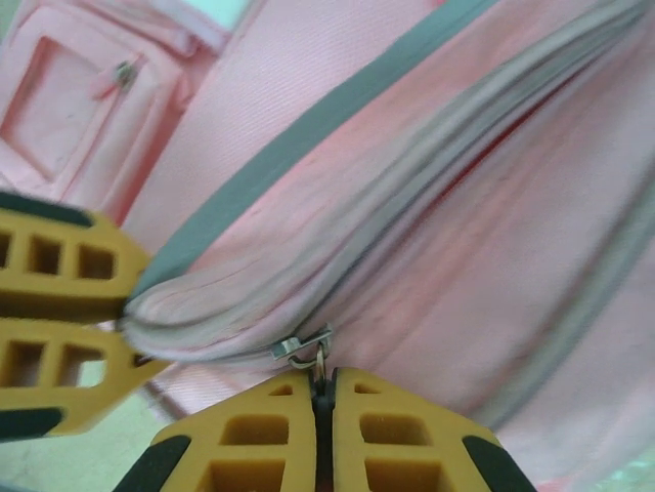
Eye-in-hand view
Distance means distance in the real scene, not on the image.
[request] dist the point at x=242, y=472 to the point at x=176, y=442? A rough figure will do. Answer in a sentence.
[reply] The direct distance between the point at x=242, y=472 and the point at x=176, y=442 works out to 1 centimeter.
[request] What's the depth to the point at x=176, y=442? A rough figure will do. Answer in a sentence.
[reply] From where the picture was taken, the point at x=176, y=442 is about 6 centimeters away.
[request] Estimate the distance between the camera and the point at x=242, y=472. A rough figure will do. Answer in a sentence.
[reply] From the lens, the point at x=242, y=472 is about 6 centimeters away.
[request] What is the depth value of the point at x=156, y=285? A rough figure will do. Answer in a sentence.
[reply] Looking through the camera, the point at x=156, y=285 is about 10 centimeters away.
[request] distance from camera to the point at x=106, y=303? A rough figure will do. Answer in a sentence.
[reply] The estimated depth of the point at x=106, y=303 from the camera is 10 centimeters.
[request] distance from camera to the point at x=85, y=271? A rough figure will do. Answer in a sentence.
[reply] From the viewpoint of this photo, the point at x=85, y=271 is 11 centimeters away.
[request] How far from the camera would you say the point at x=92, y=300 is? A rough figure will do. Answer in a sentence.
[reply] Looking through the camera, the point at x=92, y=300 is about 10 centimeters away.
